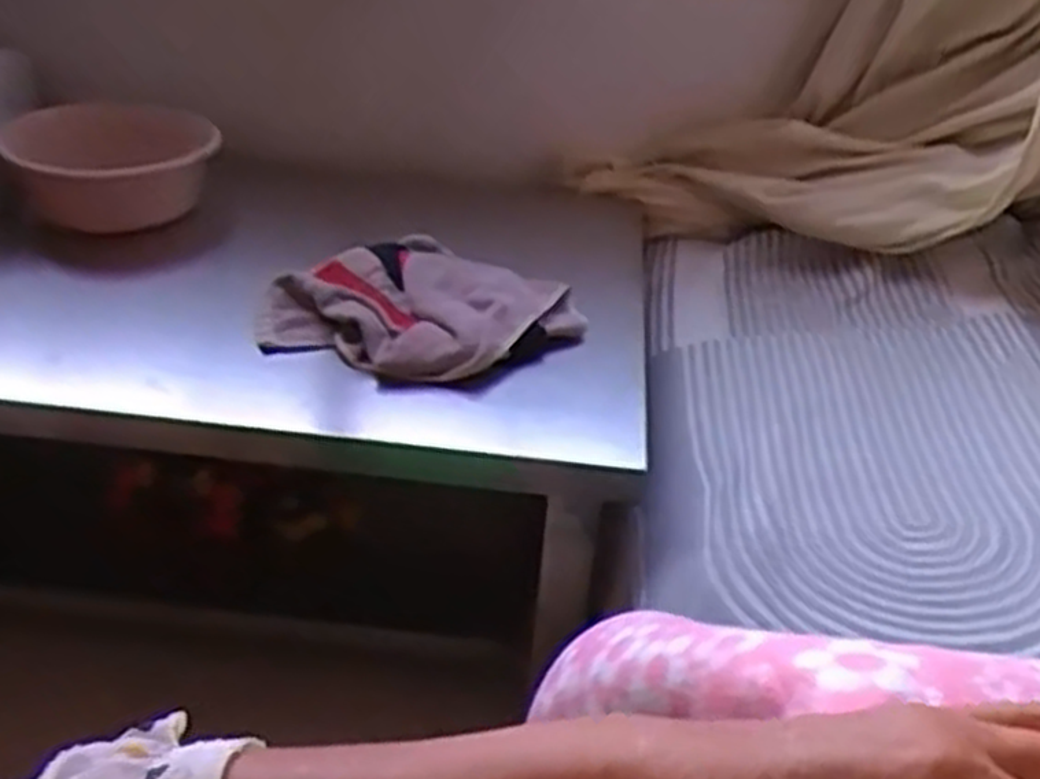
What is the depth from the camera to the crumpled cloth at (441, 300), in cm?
109.3
